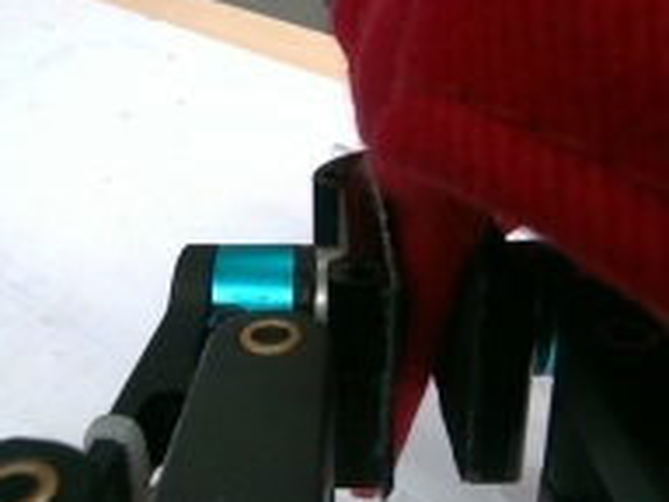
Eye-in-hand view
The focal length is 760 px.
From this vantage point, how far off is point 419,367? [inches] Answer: About 3.6 in from the camera.
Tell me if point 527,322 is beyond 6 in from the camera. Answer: No.
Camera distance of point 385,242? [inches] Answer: Its depth is about 3.5 in.
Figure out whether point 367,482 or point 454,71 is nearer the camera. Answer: Point 454,71, by the look of it.
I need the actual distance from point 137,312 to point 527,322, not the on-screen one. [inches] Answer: The distance is about 9.3 in.
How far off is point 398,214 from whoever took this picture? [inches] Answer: Depth: 3.5 in.
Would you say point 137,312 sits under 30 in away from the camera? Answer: Yes.
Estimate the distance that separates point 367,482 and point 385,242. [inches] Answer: That's roughly 1.1 in.
